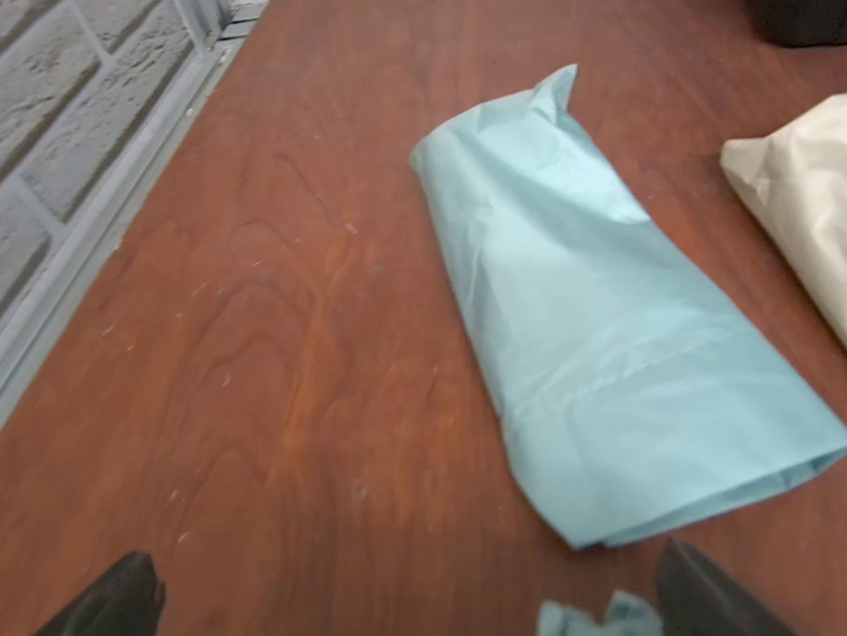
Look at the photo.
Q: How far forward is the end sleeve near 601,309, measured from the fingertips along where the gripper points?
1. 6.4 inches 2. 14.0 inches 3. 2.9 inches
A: 3
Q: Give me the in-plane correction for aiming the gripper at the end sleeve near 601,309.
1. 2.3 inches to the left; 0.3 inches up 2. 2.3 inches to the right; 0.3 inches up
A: 2
